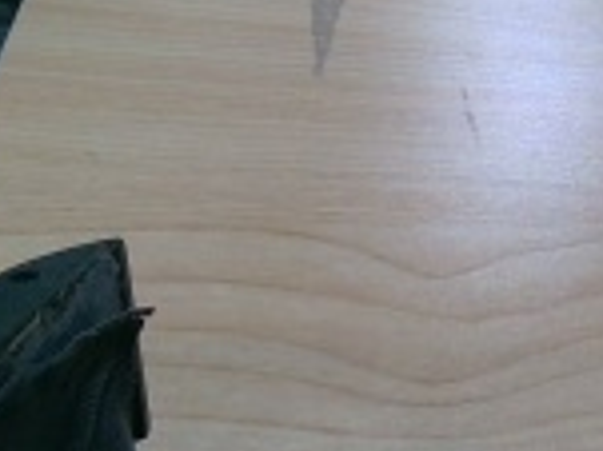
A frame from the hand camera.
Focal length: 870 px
Report the depth value at point (557, 105). Report lengths in mm. Roughly 208 mm from the viewpoint.
Next, the distance between the pale wooden table @ (525, 37) and point (557, 105). Report lengths in mm. About 31 mm, straight-line.
Camera-wise, point (353, 277) or the pale wooden table @ (525, 37), which is closer? Going with point (353, 277).
Does point (453, 293) lie farther from the camera than point (237, 101)? No
